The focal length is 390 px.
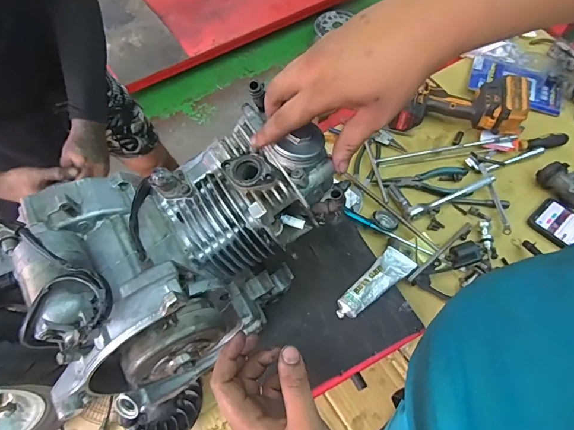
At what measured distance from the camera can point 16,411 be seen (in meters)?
0.505

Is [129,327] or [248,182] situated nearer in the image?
[129,327]

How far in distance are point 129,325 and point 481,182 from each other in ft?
2.393

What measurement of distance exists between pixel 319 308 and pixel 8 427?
0.466 metres

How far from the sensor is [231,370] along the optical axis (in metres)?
0.325

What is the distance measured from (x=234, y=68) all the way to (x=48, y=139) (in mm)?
1305

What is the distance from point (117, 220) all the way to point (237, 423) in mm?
231

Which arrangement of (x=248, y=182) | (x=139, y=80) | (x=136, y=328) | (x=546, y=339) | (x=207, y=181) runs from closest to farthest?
(x=546, y=339) → (x=136, y=328) → (x=248, y=182) → (x=207, y=181) → (x=139, y=80)

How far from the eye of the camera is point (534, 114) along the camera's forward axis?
91.3 centimetres

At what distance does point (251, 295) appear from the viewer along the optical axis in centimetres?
48.6

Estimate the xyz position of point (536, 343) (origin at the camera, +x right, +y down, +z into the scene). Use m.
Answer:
(0.164, 0.085, 0.265)

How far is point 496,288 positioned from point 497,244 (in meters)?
0.465

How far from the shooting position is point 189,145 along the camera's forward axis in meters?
1.690

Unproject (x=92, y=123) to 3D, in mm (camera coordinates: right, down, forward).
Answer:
(-357, -168, 699)

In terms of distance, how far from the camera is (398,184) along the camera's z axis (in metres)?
0.818

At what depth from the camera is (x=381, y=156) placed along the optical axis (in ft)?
2.767

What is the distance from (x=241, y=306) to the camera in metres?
0.473

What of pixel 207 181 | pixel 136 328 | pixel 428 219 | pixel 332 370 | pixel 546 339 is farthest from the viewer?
pixel 428 219

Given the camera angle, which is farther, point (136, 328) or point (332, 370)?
point (332, 370)

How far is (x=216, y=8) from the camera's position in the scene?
196.4cm

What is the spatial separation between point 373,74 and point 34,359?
41.5cm

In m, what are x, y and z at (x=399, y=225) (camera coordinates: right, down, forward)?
(0.216, 0.020, 0.767)

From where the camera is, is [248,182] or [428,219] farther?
[428,219]
